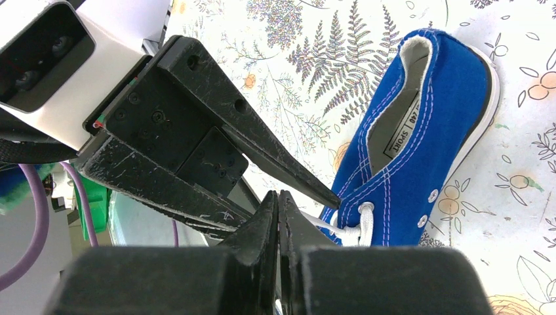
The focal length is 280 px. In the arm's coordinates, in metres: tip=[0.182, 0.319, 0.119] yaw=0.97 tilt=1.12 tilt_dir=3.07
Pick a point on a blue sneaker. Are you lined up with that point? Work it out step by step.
Blue sneaker: pixel (429, 115)
Going straight down, the gripper lands at: (303, 192)
Gap right in the picture: about 0.057 m
Gap up in the picture: about 0.040 m
Picture right, in the arm's axes = (cos(yaw), sin(yaw)) = (cos(0.97), sin(0.97)) = (0.565, 0.825)
Picture up, in the arm's axes = (-sin(yaw), cos(yaw)) = (-0.825, 0.565)
Move = gap right * picture right + gap up * picture up = 0.057 * (0.565, 0.825) + 0.040 * (-0.825, 0.565) = (-0.001, 0.070) m
Target = tip + move = (0.182, 0.319) + (-0.001, 0.070) = (0.181, 0.389) m
Length of the move = sqrt((-0.001)^2 + 0.070^2) = 0.070 m
Lined up (within 0.02 m)? 0.070 >= 0.02, so no
